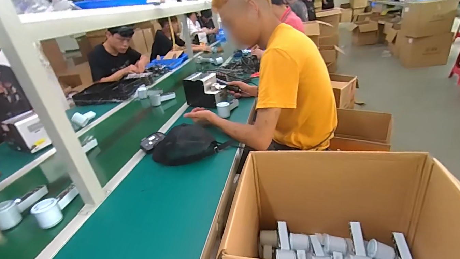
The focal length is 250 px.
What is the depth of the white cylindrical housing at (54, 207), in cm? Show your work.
Opposite edges: (35, 218), (79, 192)
True size: about 14.3 cm
Apparent size = sqrt((79 - 35)^2 + (218 - 192)^2) = 51 px
Distance from the camera = focal length * true size / apparent size = 250 * 14.3 / 51 = 70.1 cm
